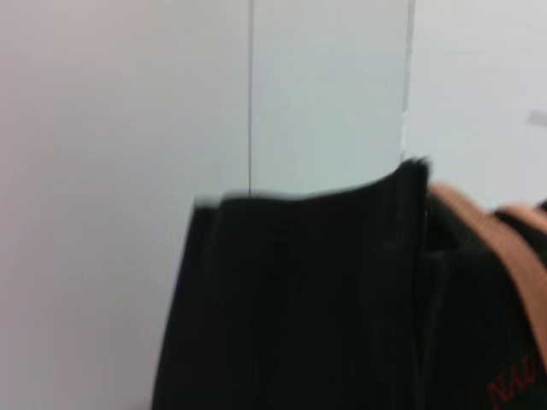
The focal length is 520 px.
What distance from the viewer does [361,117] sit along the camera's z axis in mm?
756

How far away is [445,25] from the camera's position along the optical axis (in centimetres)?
82.5

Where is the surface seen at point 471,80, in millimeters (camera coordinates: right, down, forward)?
(314, -197, 813)

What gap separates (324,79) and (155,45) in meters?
0.28

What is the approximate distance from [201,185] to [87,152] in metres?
0.13

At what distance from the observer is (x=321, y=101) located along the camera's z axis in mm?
661

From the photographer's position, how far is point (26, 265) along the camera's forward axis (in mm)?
372

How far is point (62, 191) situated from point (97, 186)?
0.03 meters

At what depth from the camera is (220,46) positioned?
49.9 centimetres

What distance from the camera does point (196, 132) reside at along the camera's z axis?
489mm

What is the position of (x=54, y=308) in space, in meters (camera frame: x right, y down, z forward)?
(-0.160, 0.076, 0.393)

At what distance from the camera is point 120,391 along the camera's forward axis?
452mm

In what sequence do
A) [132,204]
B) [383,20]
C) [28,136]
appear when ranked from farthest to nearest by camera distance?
[383,20] > [132,204] > [28,136]

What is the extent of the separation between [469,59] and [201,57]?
506 mm

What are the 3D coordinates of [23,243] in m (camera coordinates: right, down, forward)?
(-0.171, 0.025, 0.369)

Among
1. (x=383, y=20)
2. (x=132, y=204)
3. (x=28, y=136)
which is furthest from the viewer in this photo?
(x=383, y=20)

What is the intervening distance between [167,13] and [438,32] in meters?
0.54

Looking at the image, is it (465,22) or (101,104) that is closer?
(101,104)

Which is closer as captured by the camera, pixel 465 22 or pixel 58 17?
pixel 58 17

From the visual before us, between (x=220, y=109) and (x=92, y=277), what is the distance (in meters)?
0.20

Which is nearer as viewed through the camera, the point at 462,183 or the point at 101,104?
the point at 101,104

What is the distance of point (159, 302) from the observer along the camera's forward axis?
47.8 cm

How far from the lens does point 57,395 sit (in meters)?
0.40
